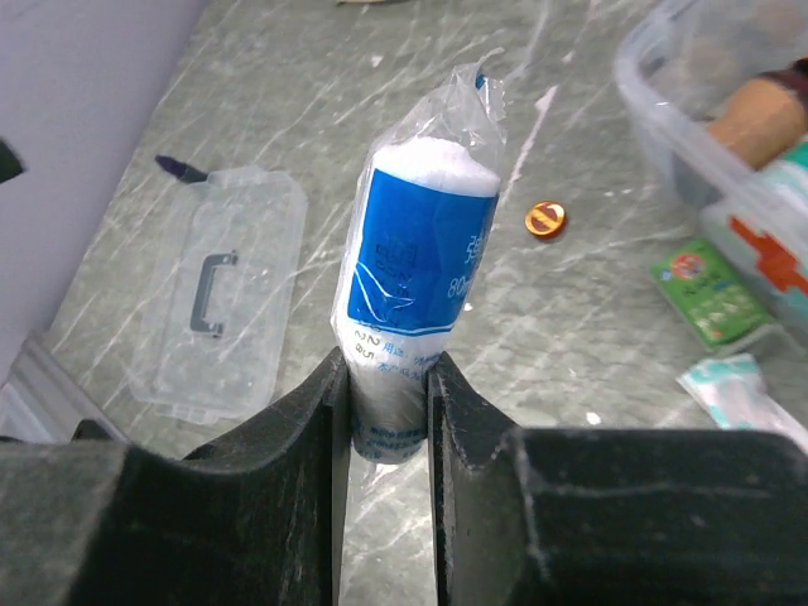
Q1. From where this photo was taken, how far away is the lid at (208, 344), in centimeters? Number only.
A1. 47.2

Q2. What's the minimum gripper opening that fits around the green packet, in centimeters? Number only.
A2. 3.4

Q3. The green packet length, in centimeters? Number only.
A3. 5.9

